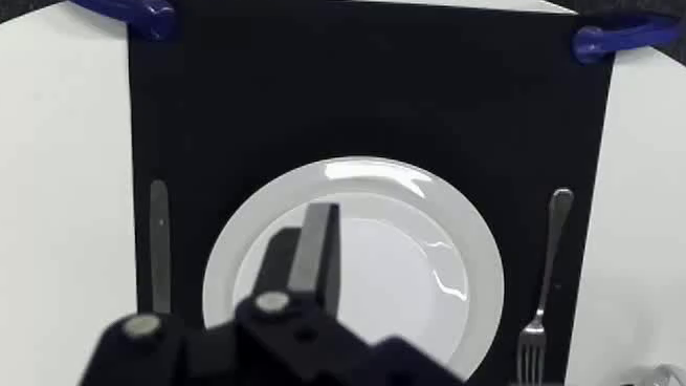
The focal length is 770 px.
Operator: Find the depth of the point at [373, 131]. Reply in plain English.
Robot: 0.579 metres or so.
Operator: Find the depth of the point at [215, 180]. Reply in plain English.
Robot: 0.586 metres or so.
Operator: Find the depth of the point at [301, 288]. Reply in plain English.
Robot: 0.125 metres or so.
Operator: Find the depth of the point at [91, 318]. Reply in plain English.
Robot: 0.622 metres or so.
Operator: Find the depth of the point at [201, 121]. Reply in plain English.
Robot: 0.572 metres or so.
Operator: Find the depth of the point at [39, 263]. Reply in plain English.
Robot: 0.606 metres or so.
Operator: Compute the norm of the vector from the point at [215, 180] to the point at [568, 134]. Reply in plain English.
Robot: Just about 0.275 metres.
